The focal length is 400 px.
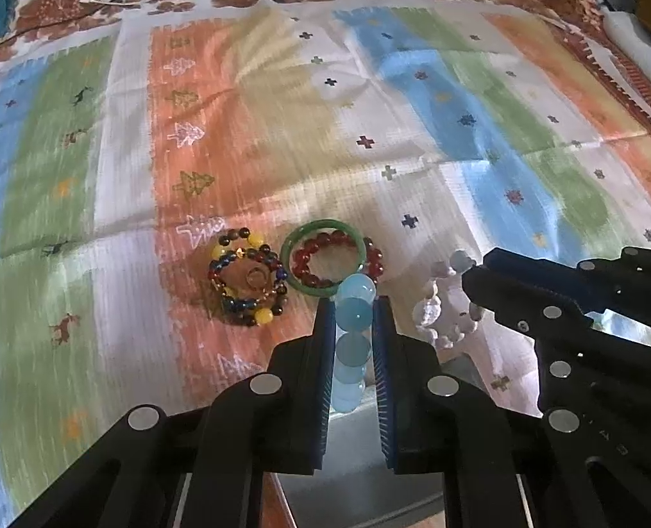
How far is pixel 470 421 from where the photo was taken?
70mm

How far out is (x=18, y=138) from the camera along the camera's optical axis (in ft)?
1.20

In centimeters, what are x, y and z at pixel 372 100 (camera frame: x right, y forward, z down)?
(5.7, 44.9, -19.9)

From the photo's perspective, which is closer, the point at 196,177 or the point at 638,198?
the point at 196,177

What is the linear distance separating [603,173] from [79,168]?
668mm

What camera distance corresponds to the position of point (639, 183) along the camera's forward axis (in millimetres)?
452

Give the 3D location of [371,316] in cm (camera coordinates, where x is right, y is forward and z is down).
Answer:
(1.4, 12.4, 1.7)

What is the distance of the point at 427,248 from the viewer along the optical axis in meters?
0.36

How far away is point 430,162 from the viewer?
0.40m

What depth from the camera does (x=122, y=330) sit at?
0.28 m

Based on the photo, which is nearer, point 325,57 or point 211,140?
point 211,140

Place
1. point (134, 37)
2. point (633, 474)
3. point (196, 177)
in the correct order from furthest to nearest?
point (134, 37), point (196, 177), point (633, 474)

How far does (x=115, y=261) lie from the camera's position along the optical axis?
30.9cm

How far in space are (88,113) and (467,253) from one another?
0.46m

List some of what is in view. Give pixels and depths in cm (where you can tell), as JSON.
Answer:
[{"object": "grey metal tray", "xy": [359, 497], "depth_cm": 24.2}, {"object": "multicoloured bead bracelet", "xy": [250, 282]}, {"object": "dark red bead bracelet", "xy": [338, 251]}, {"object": "light blue bead bracelet", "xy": [352, 350]}]

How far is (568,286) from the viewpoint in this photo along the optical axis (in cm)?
13.8

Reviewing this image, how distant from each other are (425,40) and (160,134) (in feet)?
1.46

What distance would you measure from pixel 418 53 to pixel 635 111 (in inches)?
19.43
